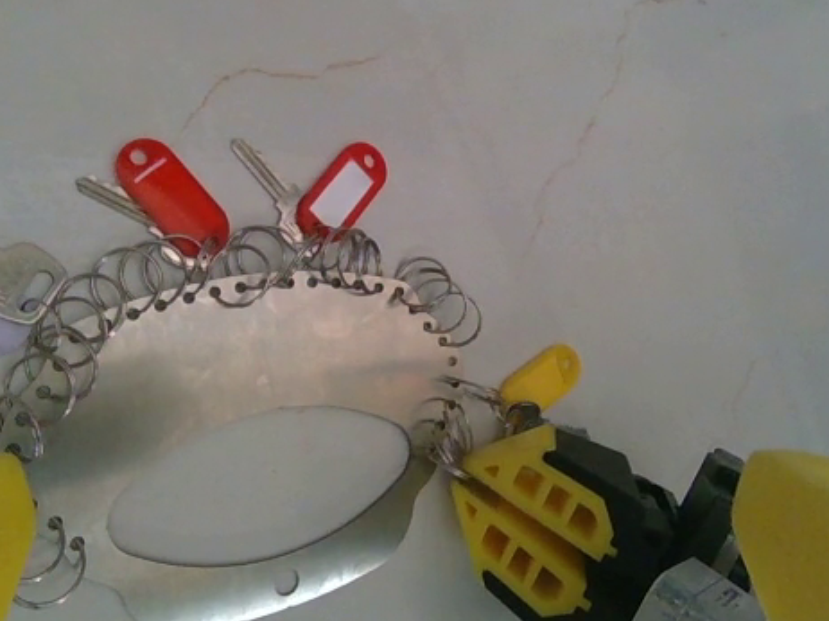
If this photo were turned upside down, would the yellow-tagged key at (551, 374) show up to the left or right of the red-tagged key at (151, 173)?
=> Left
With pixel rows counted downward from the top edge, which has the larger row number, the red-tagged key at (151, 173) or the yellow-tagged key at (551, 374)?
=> The yellow-tagged key
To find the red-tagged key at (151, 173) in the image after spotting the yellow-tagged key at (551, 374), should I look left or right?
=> Left
